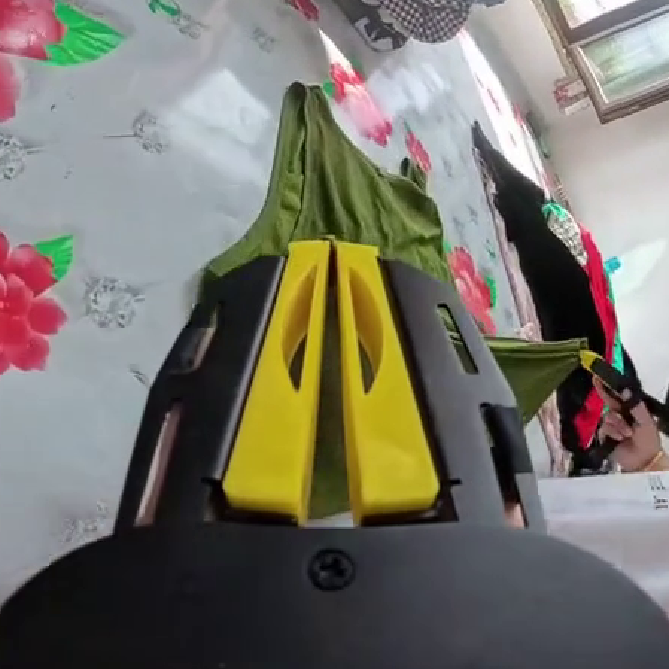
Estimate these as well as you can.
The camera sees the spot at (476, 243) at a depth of 78cm.
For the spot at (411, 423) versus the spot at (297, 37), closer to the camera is the spot at (411, 423).
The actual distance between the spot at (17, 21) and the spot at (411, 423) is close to 34cm.
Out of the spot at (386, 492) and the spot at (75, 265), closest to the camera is the spot at (386, 492).
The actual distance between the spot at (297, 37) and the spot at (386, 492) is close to 56cm.
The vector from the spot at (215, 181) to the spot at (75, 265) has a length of 14cm.
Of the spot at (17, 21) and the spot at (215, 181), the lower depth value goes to the spot at (17, 21).
